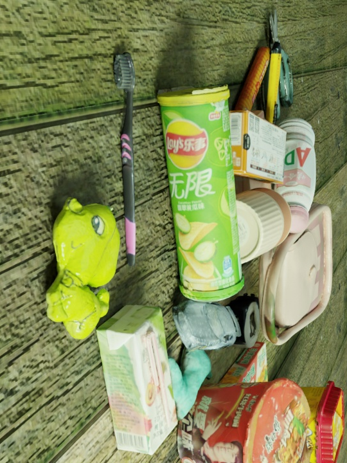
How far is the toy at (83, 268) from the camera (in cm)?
45.3
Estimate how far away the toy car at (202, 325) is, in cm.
66.1
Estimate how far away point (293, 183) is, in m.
0.850
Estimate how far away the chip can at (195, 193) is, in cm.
60.9
